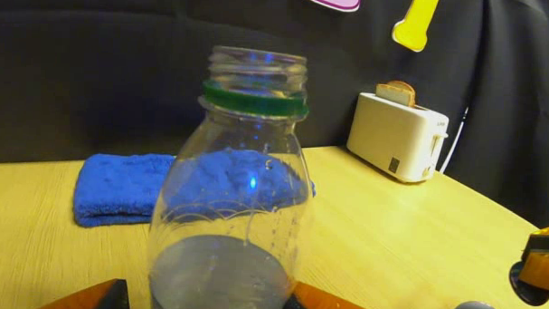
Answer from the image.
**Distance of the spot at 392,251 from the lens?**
33.1 cm

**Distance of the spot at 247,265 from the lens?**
9.1 cm

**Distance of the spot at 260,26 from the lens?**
37.7 cm

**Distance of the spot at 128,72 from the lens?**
32.0 cm

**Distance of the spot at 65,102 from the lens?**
29.5 cm

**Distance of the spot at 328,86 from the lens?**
53.3 cm

